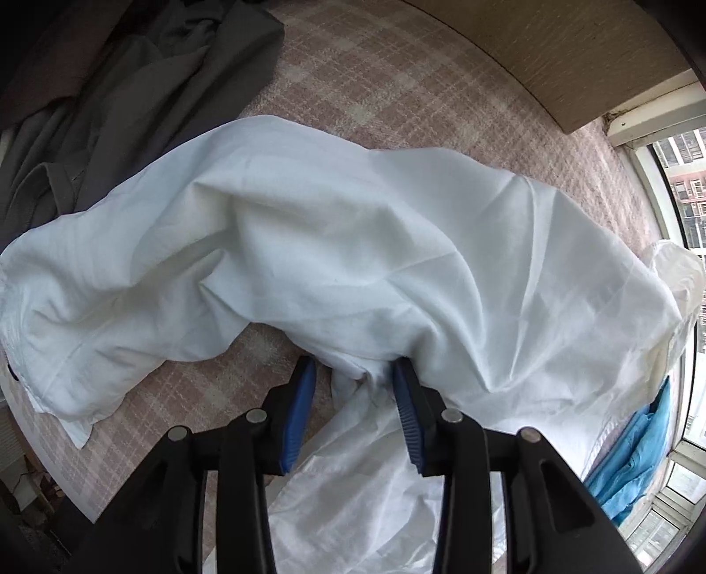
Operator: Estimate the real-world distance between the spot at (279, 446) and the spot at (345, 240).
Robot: ~69 mm
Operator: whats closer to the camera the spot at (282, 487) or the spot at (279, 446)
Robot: the spot at (279, 446)
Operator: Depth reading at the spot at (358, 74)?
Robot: ~101 mm
